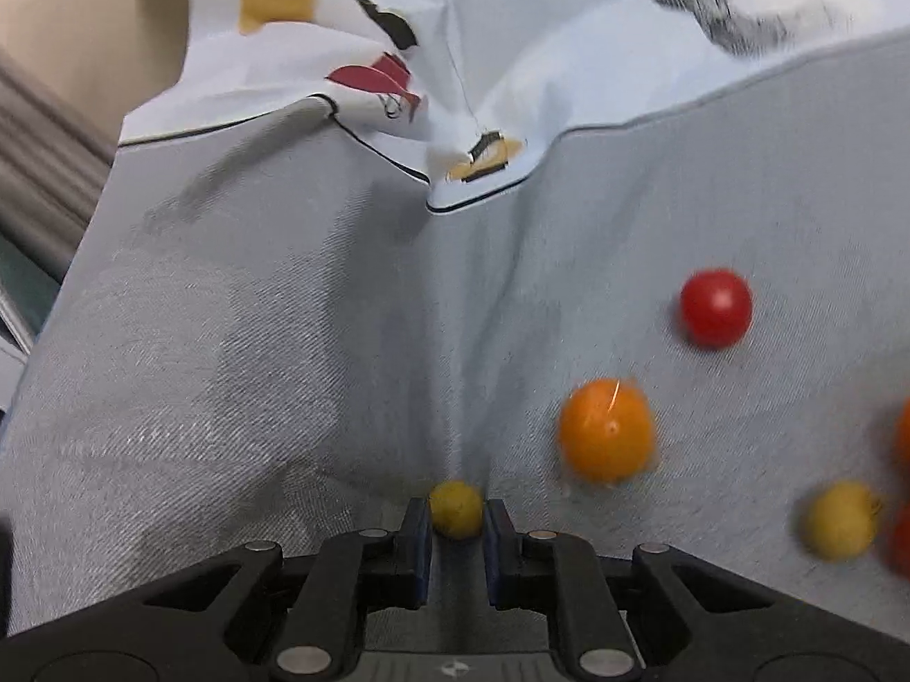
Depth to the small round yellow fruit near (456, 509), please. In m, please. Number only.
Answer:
0.218
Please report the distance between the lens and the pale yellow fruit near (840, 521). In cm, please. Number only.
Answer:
12.8
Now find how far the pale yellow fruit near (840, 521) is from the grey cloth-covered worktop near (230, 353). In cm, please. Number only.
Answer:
20.1
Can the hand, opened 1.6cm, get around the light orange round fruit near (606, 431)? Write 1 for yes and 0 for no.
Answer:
0
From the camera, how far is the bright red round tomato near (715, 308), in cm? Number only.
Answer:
18.6
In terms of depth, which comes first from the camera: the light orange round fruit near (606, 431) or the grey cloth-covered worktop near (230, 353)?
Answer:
grey cloth-covered worktop
